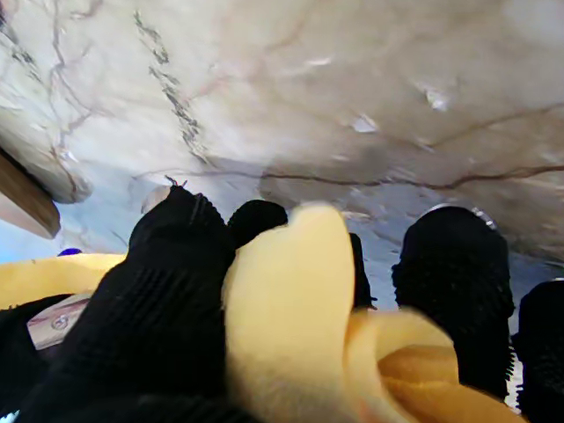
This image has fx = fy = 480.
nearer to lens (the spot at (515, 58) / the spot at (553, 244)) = spot at (515, 58)
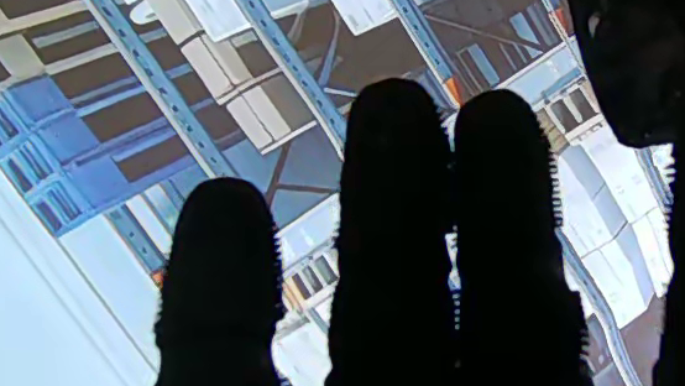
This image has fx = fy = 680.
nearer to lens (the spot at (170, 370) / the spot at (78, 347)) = spot at (170, 370)
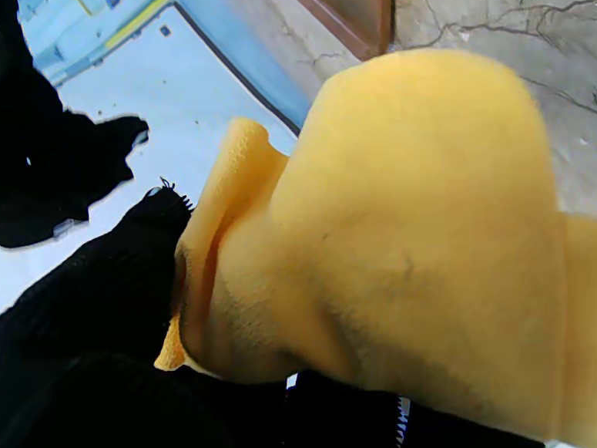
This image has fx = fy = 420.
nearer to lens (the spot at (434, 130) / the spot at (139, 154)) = spot at (434, 130)
